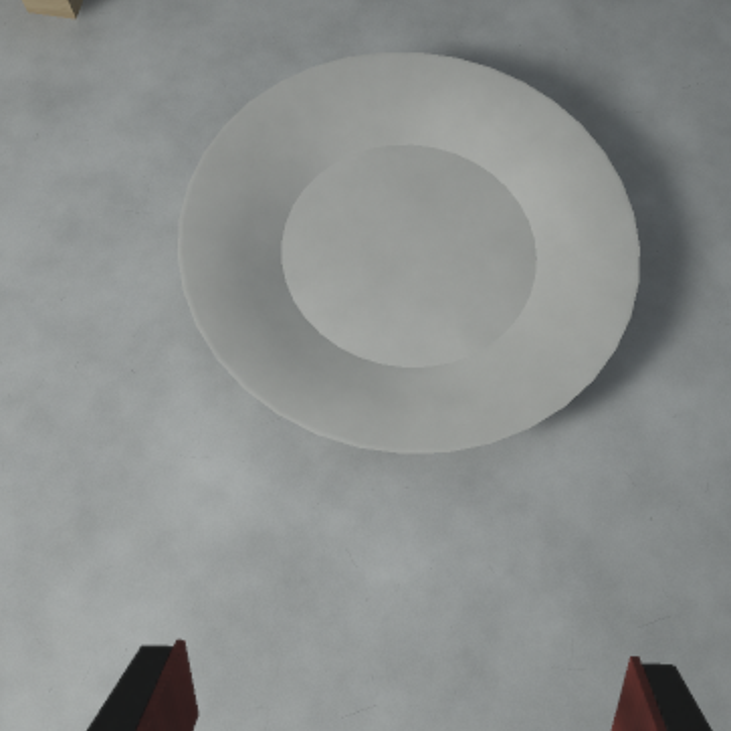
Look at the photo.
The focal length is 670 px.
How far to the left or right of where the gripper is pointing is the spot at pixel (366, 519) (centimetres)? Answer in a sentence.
To line the gripper up with the spot at pixel (366, 519), it needs to move 2.3cm to the left.
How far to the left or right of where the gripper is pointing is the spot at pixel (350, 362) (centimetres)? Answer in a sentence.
To line the gripper up with the spot at pixel (350, 362), it needs to move 3.4cm to the left.
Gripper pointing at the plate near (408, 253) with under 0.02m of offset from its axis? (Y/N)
Y
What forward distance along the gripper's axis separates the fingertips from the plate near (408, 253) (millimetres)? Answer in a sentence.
Along the gripper's pointing direction, the plate near (408, 253) lies ahead of the fingertips by 315mm.
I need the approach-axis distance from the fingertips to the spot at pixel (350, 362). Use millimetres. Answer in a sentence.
In the pointing direction, the distance still to close between the jaws and the spot at pixel (350, 362) is 263mm.
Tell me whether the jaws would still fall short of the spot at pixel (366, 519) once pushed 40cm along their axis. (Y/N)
N
